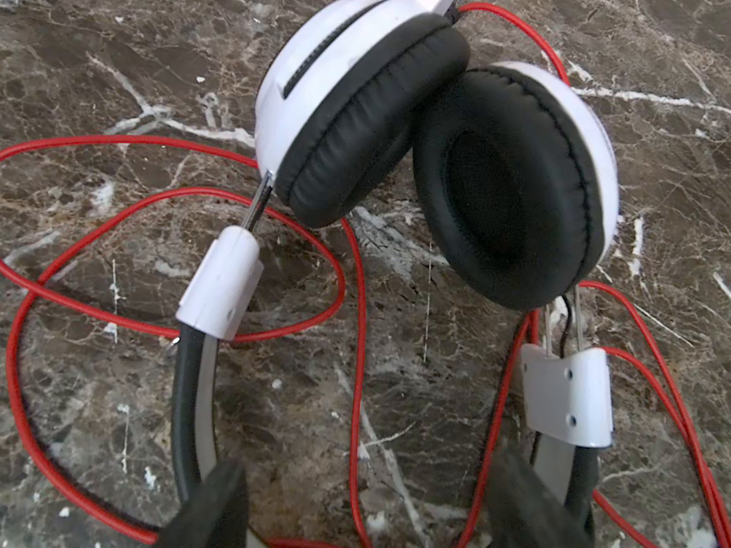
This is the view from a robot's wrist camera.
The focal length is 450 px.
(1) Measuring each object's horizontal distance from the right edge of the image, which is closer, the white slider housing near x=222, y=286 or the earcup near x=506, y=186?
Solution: the earcup
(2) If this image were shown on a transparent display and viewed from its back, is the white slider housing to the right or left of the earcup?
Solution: right
